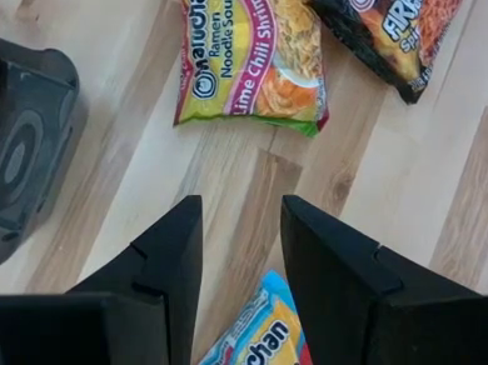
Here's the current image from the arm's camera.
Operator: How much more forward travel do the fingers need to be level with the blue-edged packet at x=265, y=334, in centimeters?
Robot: 12.7cm.
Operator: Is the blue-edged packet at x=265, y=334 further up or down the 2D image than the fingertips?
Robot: Down.
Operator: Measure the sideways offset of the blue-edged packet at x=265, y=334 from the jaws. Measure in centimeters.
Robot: Right: 3.4cm.
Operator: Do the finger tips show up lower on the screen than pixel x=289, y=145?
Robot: Yes.
